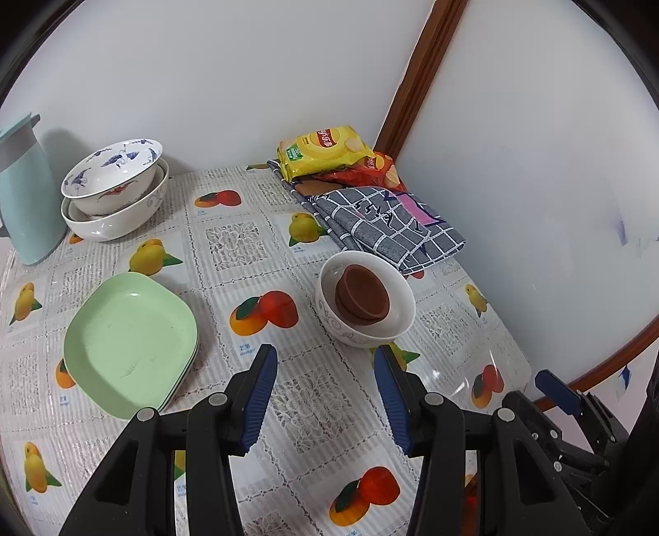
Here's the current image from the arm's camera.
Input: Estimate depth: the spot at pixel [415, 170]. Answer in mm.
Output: 636mm.
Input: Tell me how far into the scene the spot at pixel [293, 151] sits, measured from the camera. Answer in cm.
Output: 43.9cm.
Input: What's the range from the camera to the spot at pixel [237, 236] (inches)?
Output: 14.0in.
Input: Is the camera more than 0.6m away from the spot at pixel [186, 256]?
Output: Nope.
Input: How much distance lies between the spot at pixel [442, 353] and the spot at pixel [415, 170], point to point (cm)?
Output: 53.2cm.
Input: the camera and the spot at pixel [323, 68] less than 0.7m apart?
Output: Yep.
